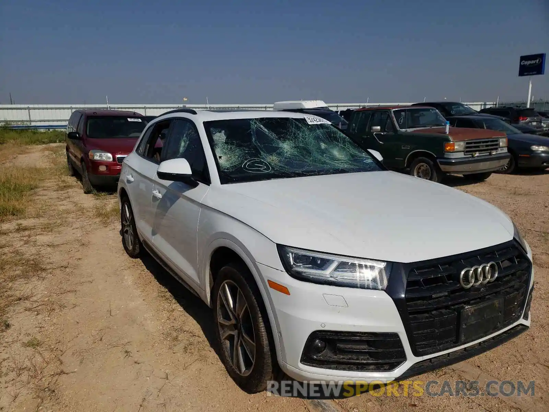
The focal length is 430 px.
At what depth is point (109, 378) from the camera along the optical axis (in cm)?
293

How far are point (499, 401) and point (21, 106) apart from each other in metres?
36.9

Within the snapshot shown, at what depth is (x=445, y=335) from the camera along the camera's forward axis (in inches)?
87.6

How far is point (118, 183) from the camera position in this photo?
532 cm

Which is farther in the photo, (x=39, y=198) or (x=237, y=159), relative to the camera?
(x=39, y=198)

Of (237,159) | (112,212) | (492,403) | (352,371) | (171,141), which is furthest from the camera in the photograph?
(112,212)

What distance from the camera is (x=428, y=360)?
2.23m

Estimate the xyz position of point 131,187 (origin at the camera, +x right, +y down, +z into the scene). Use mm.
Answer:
(-1551, -200, 4691)

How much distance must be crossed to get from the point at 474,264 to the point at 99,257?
14.9 ft

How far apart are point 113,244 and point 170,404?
12.1 feet

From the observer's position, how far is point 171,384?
9.36 feet

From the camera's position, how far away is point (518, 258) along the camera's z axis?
2.57 m

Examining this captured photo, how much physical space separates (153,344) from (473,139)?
773 cm

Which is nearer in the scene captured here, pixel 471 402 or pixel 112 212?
pixel 471 402

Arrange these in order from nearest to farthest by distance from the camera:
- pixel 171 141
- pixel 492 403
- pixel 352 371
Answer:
pixel 352 371
pixel 492 403
pixel 171 141

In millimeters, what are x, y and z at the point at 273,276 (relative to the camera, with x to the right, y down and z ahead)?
(-4, 368, 2248)

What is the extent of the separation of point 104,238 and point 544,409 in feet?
18.1

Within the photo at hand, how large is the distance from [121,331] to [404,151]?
7.39m

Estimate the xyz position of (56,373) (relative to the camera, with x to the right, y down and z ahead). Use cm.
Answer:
(-151, 116, 300)

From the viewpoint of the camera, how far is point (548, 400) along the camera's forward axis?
259 centimetres

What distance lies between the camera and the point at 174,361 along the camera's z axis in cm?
312

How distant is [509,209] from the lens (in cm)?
703
